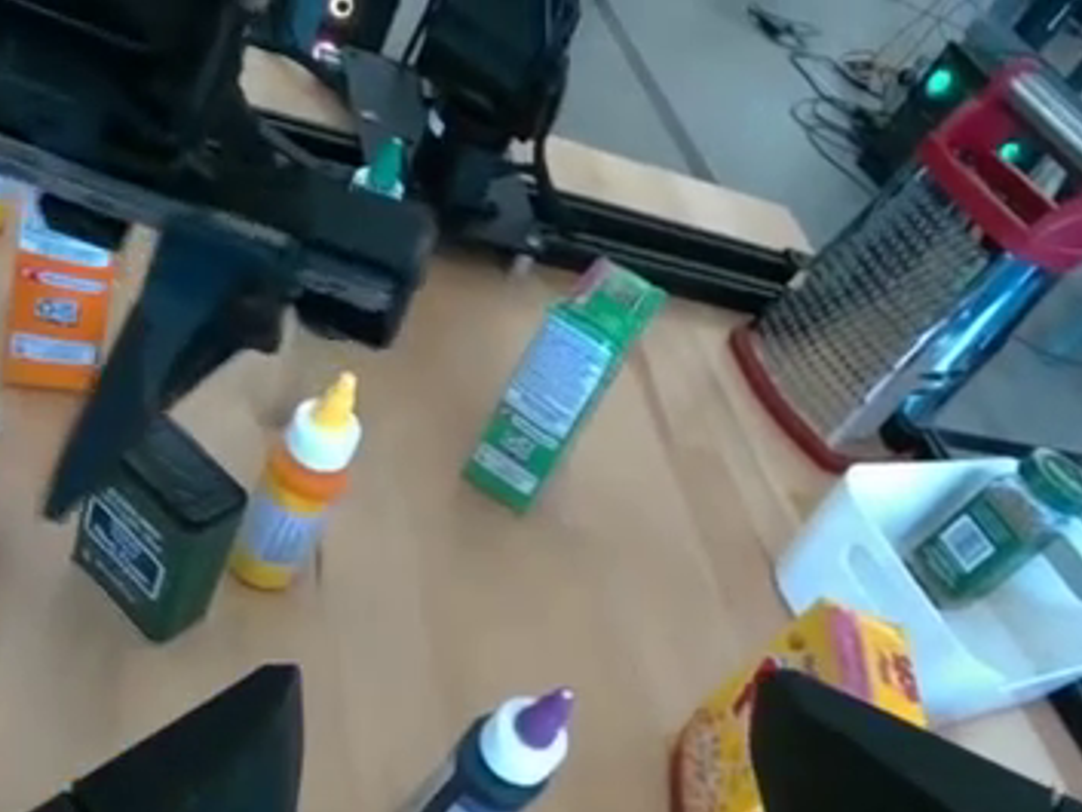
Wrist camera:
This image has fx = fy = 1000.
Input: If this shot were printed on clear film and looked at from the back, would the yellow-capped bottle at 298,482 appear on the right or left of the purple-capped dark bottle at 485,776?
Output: right
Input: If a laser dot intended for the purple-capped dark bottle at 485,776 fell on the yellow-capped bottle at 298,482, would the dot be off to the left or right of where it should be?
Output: left
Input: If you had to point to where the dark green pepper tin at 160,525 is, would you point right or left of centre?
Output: left
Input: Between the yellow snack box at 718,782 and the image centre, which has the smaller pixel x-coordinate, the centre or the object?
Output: the centre
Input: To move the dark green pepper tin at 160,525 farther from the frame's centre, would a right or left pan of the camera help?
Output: right
